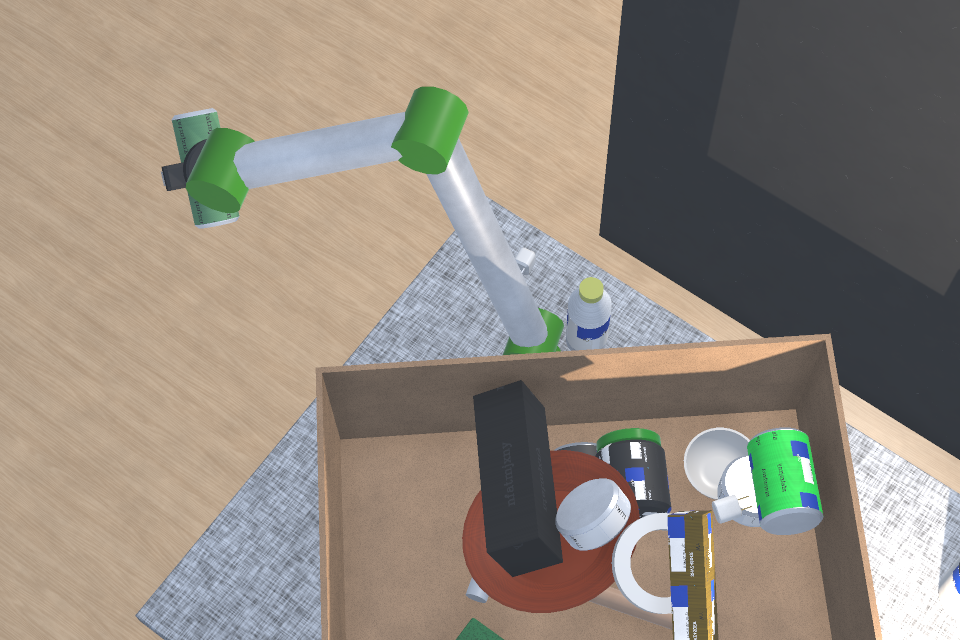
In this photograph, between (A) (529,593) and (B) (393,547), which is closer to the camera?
(A) (529,593)

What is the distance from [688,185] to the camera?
2589mm

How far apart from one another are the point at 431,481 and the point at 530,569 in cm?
24.1

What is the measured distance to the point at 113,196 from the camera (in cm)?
299.2

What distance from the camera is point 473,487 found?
80.06 inches

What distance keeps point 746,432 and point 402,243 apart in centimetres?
104.3

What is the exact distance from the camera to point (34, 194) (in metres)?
2.997

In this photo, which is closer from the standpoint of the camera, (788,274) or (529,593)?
(529,593)

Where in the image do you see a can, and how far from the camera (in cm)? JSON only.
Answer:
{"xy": [593, 514], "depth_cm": 181.9}

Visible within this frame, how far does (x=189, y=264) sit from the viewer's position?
292.9 centimetres

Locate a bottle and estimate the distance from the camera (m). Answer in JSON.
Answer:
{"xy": [588, 316], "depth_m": 2.007}

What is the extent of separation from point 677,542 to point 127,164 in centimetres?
165.7

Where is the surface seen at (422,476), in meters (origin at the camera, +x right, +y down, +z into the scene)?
(-0.073, 0.198, 2.041)

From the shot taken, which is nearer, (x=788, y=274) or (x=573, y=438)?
(x=573, y=438)

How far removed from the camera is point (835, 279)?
253.1cm

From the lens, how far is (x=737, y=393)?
6.587ft

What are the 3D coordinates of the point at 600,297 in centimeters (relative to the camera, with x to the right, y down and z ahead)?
(14.8, -2.8, 198.5)

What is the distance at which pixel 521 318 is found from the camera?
6.308 ft

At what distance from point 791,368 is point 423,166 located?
57.4 cm
